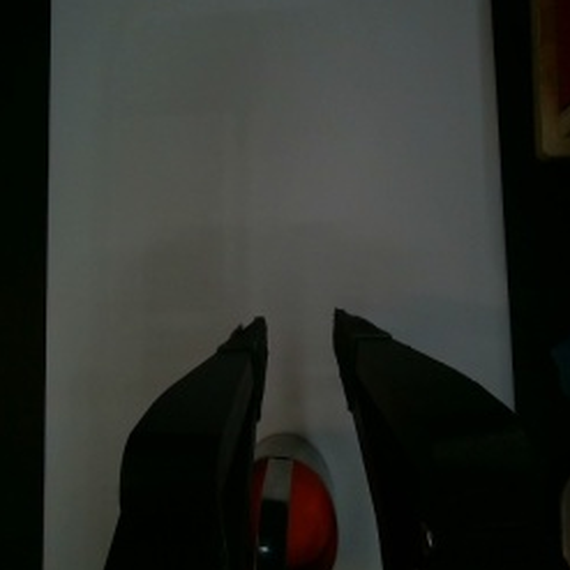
[INFO] the point at (384, 243) depth from viewpoint: 0.21 m
[INFO] camera range to the point at (280, 453): 0.18 m
[INFO] the white board @ (264, 158) depth: 0.22 m
